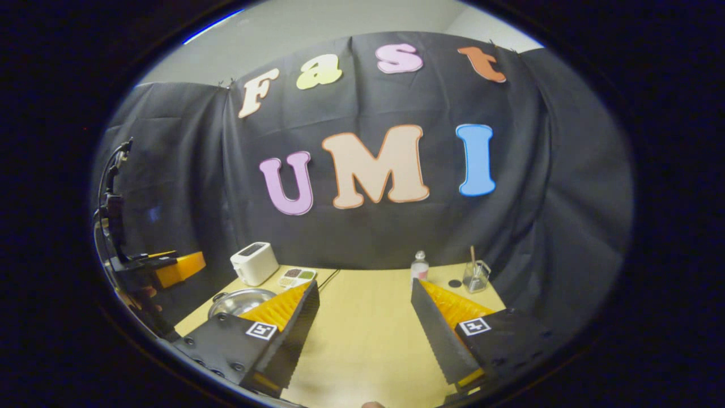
- the pot near <241, 301> distance from point <237, 104> (centimeters): 114.8
- the pot near <241, 301> depth (from camera) (centimeters): 45.3
- d(point <453, 118>, point <382, 175>) (centimeters): 39.1
- depth reading for point <237, 104> (centimeters): 70.8
